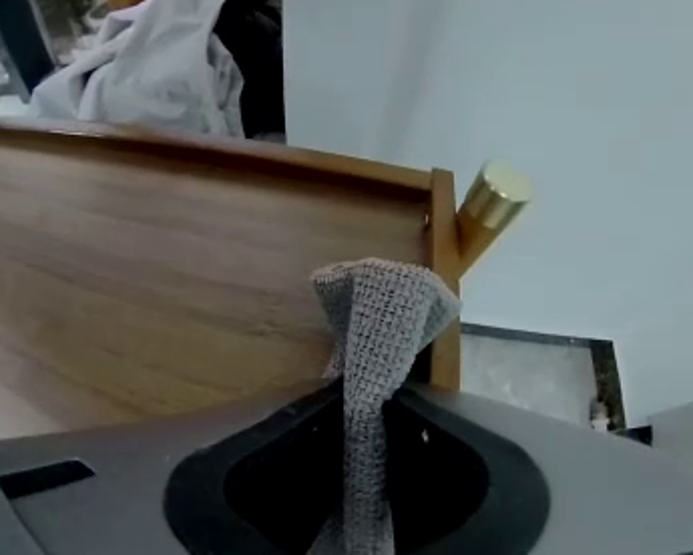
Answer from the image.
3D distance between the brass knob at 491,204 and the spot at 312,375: 96 millimetres
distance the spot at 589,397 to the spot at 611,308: 357 millimetres
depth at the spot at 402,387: 94 millimetres
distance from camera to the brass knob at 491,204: 109 millimetres
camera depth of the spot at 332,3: 188 millimetres
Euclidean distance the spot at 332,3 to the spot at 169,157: 183 millimetres
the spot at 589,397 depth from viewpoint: 762 millimetres
